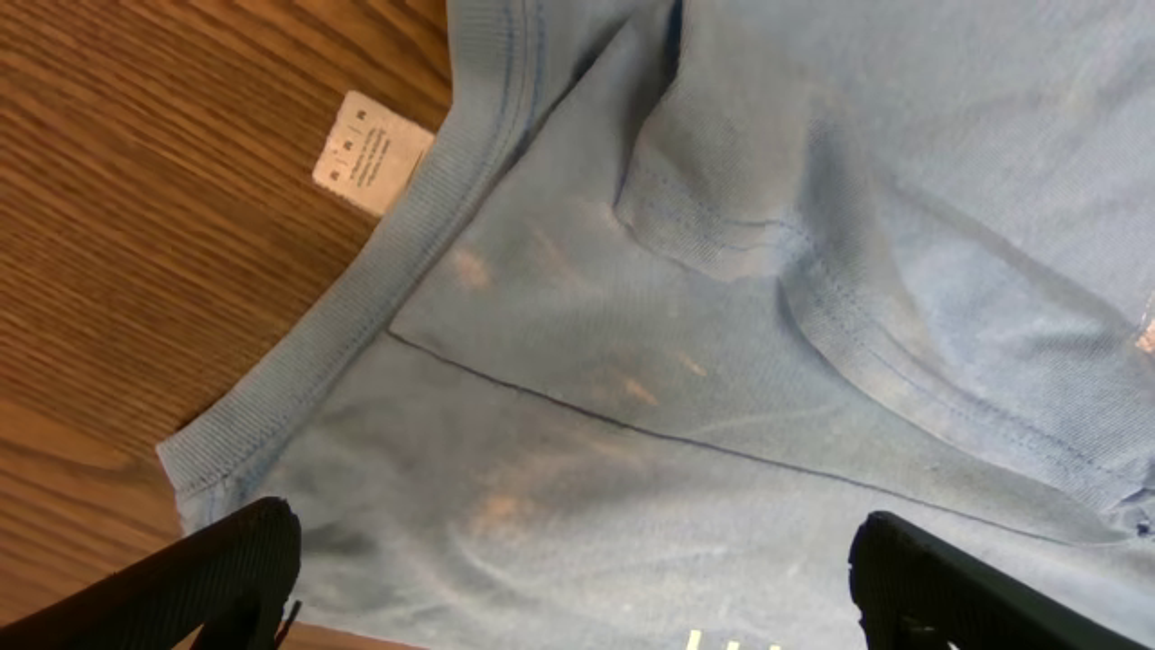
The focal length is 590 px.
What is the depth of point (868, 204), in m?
0.160
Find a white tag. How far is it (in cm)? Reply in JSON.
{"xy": [365, 148], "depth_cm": 15.4}
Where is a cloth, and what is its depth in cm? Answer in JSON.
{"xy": [722, 325], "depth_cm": 17.0}
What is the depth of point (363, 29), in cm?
14.6
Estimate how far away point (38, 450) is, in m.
0.175
